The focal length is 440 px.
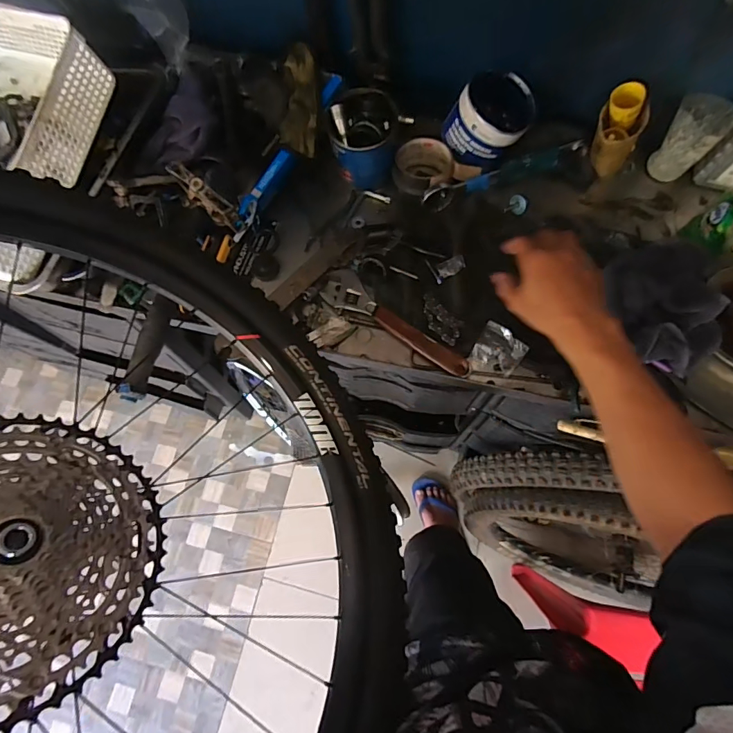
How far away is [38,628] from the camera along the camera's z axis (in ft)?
0.925

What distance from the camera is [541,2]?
20.62 inches

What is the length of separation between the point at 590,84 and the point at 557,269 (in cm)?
31.4

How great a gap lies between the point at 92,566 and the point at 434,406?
595 millimetres

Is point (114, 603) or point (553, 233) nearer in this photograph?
point (114, 603)

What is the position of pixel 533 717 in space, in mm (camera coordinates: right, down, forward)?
(123, 258, 326)

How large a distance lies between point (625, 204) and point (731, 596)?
56.0 centimetres

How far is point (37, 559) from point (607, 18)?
2.468 ft

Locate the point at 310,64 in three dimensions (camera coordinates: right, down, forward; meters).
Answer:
(-0.078, -0.423, 0.620)

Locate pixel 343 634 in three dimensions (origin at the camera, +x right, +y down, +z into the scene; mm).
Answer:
(-23, 270, 446)

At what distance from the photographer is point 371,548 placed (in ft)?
1.619

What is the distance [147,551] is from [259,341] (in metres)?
0.268

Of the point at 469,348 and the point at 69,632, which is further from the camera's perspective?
the point at 469,348

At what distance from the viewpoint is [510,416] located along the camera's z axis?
2.586 feet

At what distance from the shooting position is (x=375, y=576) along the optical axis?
478mm

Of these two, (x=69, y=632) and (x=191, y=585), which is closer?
(x=69, y=632)

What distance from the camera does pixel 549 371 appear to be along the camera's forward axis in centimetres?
56.9

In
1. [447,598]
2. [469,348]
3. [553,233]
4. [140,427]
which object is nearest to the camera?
[553,233]

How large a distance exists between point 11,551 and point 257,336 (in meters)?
0.323

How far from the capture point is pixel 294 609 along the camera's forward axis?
1.255 meters

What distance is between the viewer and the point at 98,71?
56.5cm

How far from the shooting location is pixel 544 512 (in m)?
0.787

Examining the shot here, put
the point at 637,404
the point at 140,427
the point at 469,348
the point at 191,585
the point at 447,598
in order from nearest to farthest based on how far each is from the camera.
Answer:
the point at 637,404 → the point at 469,348 → the point at 447,598 → the point at 191,585 → the point at 140,427
